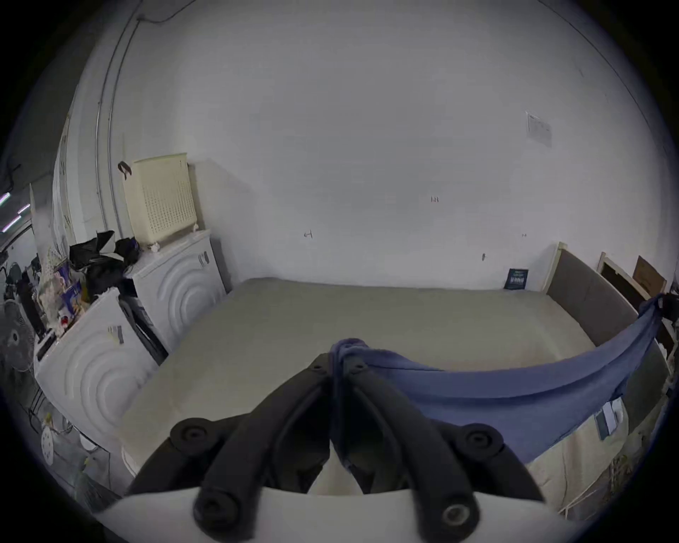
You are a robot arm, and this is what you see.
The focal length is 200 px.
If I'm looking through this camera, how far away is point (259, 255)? 1159 mm
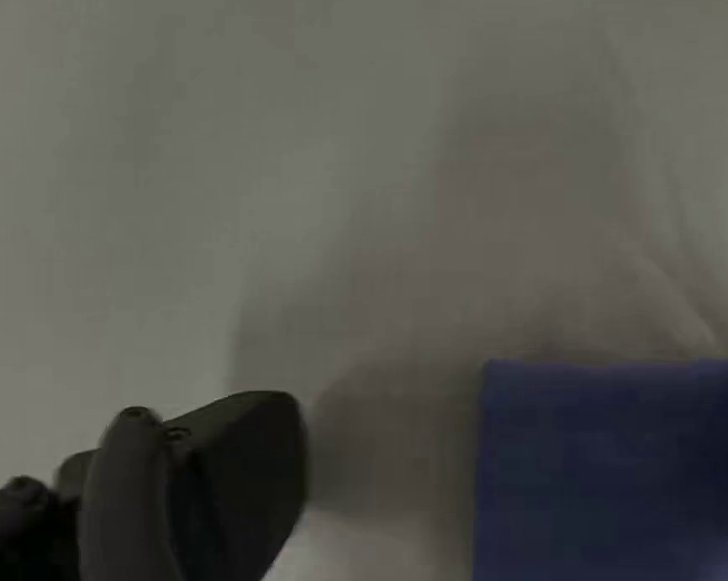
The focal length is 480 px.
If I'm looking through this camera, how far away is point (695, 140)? 100 mm
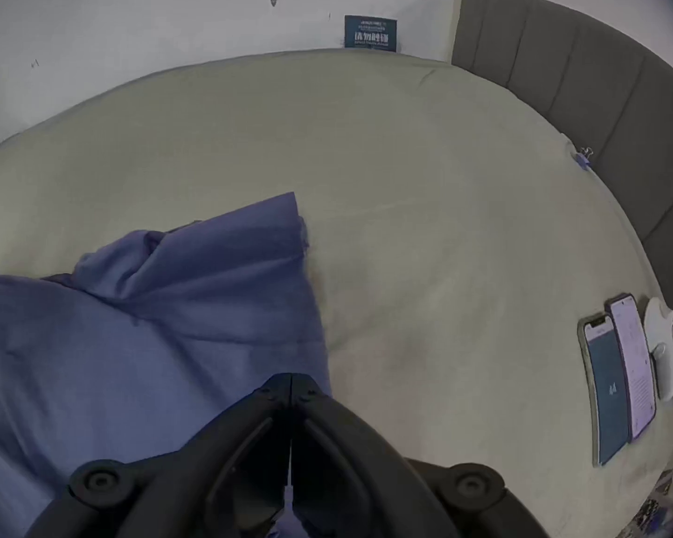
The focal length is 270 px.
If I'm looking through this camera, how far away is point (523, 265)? 210 mm
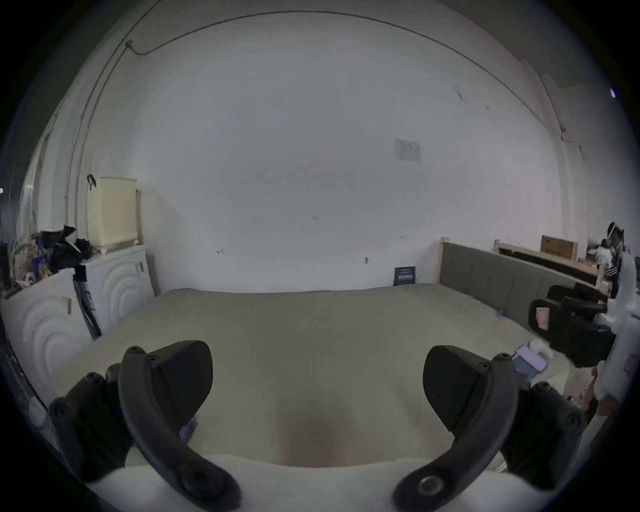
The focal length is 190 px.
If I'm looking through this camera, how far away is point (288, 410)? 369 mm
